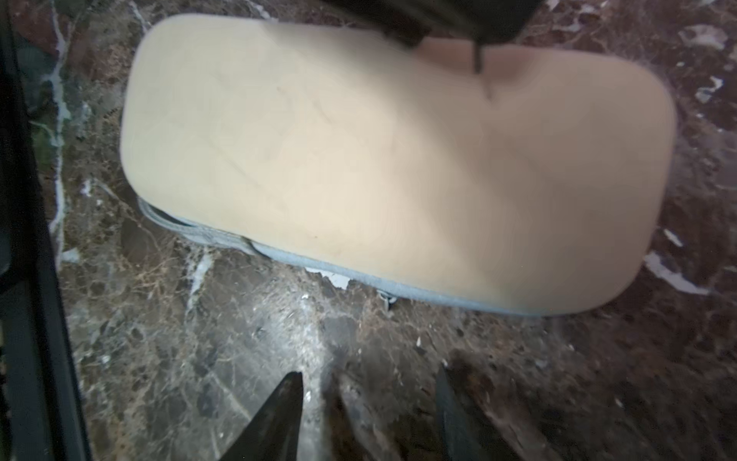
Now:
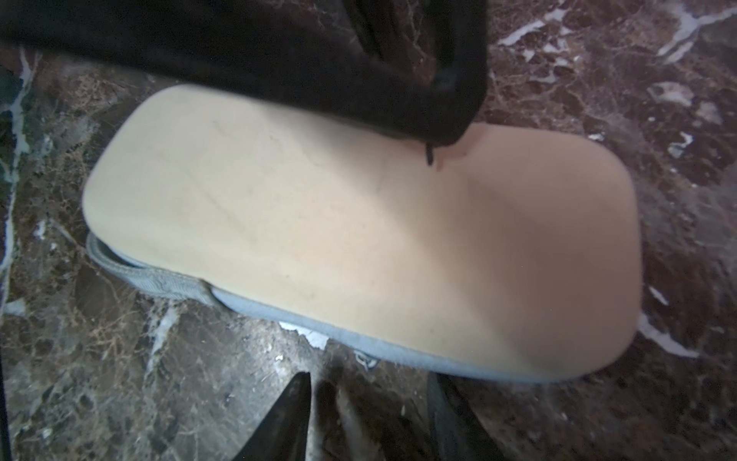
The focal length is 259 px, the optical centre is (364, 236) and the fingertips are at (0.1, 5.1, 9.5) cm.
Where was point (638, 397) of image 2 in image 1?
[645, 330]
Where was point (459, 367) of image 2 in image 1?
[468, 303]
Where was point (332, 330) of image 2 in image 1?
[358, 275]
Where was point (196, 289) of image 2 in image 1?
[239, 244]
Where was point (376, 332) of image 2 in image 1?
[395, 278]
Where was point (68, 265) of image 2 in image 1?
[113, 219]
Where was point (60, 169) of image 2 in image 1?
[100, 133]
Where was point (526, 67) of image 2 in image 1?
[549, 16]
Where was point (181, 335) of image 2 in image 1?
[216, 277]
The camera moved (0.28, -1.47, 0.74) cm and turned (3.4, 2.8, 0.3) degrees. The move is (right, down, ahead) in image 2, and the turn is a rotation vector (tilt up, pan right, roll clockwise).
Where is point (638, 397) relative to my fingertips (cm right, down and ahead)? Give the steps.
Match in image 1: (645, 330)
Lens distortion: small
With the camera's turn undone = (645, 330) rotated by (-3.4, -2.8, -0.3) degrees = (625, 341)
Parallax in y = 341 - 397 = -56 px
Pixels from centre = 341 - 236 = 105 px
Depth = (focal length · move down - pixels from centre · move ahead) / parallax = (259 · (-1.47) - 105 · 0.74) / (-56) = (-380.73 - 77.7) / (-56) = -458.43 / (-56) = 8.2 cm
Right of the camera ≈ 8.7 cm
Down from the camera ≈ 4.8 cm
From the fingertips = (right, down, depth) - fingertips = (8.7, 4.8, 8.2) - (0.1, 5.1, 9.5) = (8.6, -0.3, -1.3) cm
Between the fingers? no
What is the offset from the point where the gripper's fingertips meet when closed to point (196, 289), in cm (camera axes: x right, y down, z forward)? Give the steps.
Match in image 1: (239, 244)
Lens distortion: small, but non-square pixels can throw off triangulation
Depth by eye ≈ 9.1 cm
Right of the camera ≈ -6.0 cm
Down from the camera ≈ 1.7 cm
From the fingertips = (right, down, depth) - fingertips = (-6.0, 1.7, 9.1) - (0.1, 5.1, 9.5) = (-6.1, -3.4, -0.4) cm
Between the fingers? no
